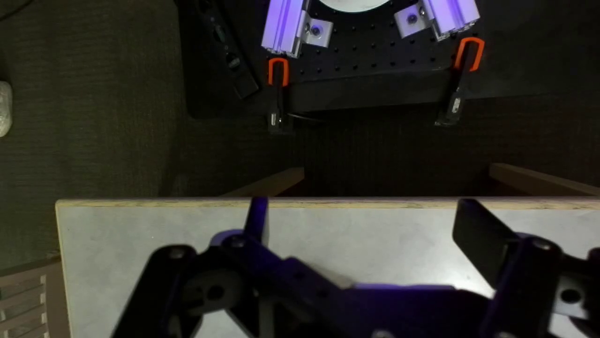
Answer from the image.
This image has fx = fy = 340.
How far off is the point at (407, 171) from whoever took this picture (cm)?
124.8cm, roughly.
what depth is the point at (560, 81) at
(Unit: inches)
It's about 16.3in away.
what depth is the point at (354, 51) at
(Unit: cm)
Close to 46.4cm.
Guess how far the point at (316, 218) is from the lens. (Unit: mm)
It's roughly 508mm from the lens.
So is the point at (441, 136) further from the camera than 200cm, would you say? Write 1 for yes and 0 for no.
0
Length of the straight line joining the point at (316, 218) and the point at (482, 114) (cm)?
Just about 91.8cm.
